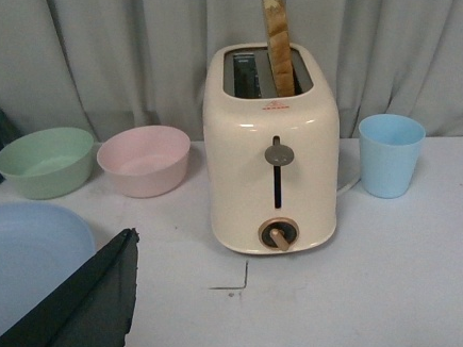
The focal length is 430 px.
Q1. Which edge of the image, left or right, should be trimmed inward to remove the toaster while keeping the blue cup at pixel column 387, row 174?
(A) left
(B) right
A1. A

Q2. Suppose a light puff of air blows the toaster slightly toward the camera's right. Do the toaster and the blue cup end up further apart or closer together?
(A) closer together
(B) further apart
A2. A

